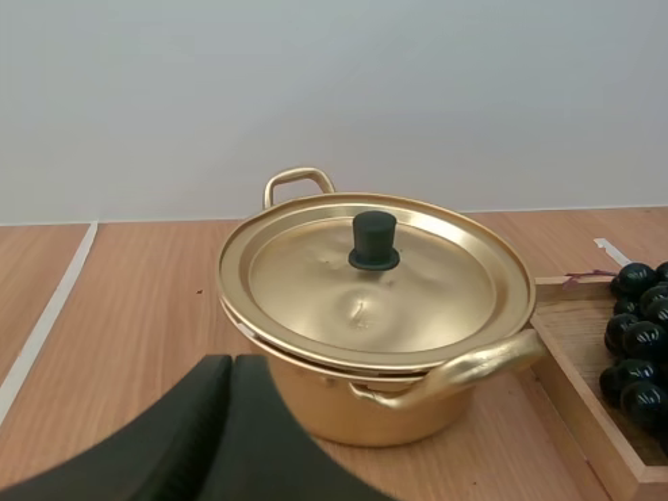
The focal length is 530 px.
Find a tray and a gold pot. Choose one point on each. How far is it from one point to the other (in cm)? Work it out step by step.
Tray: pixel (630, 467), depth ≈ 23.4 cm
Gold pot: pixel (384, 309), depth ≈ 25.7 cm
Difference in the image plane ≈ 12.7 cm
Depth difference = 25.7 − 23.4 = 2.3 cm
Distance = √(difference in the image plane² + depth difference²) = √(12.7² + 2.3²) = 12.9 cm
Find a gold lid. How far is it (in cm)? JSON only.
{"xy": [460, 291], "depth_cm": 27.3}
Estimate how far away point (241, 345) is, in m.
0.346
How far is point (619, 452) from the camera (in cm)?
24.1
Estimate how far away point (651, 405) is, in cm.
23.8
